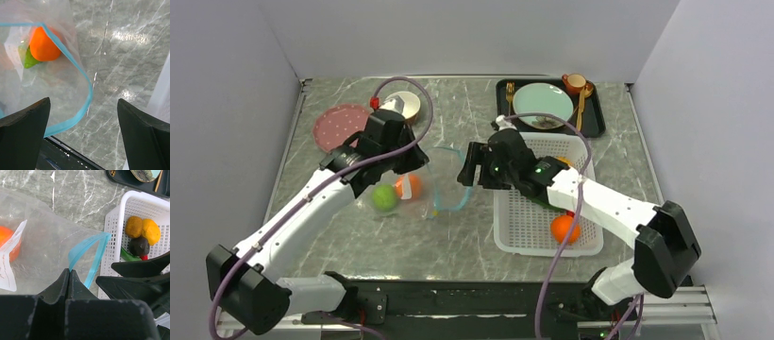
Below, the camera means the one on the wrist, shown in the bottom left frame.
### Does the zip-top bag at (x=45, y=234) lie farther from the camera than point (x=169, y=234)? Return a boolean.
false

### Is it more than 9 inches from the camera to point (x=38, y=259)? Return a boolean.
true

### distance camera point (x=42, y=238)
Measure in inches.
That's 13.1 inches.

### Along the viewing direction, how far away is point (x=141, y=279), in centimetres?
Close to 19.1 centimetres.

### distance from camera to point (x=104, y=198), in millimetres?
Close to 417 millimetres.

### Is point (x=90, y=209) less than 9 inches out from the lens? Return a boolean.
false

